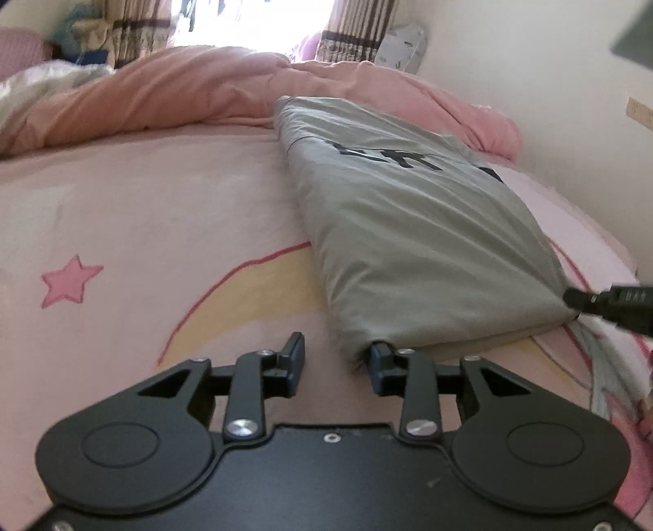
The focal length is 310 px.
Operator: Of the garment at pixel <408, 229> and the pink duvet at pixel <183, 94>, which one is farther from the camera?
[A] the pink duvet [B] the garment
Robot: A
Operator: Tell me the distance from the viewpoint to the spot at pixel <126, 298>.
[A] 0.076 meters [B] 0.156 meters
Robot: B
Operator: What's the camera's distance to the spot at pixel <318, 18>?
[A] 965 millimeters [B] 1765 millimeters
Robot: B
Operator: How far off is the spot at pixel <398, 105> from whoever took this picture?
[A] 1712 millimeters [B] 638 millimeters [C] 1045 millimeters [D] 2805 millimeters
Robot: B
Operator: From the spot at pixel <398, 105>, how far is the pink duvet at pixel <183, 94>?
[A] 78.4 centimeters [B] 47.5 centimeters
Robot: B
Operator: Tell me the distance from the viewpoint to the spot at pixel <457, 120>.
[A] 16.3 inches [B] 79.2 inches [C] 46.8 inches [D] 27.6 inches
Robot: D
